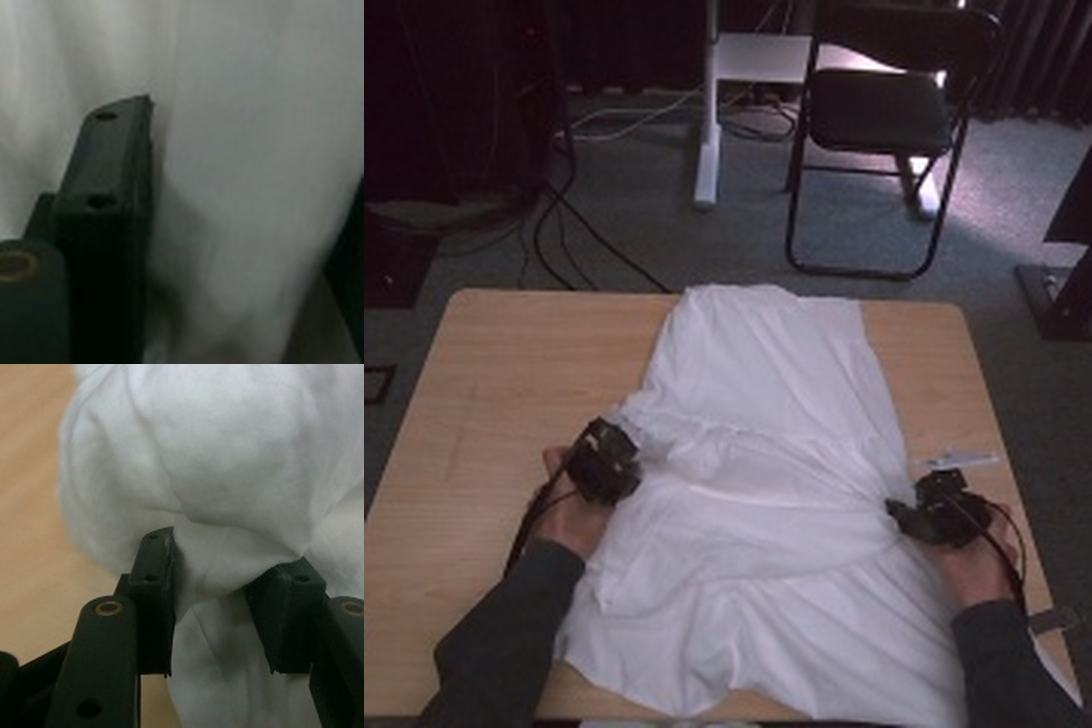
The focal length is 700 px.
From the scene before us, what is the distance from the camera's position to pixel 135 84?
0.157 m

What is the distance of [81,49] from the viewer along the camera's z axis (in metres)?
0.159

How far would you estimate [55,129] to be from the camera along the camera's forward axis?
0.155 m

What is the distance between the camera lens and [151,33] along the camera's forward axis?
0.515 ft

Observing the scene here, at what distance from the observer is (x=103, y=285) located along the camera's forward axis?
0.274 feet

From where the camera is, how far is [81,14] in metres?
0.160

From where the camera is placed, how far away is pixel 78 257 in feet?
0.270

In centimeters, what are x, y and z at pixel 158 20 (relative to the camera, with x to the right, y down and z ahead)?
(-0.6, -3.7, 15.7)

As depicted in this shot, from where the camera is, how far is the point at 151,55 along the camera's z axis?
156 mm

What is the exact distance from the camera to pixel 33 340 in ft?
0.219
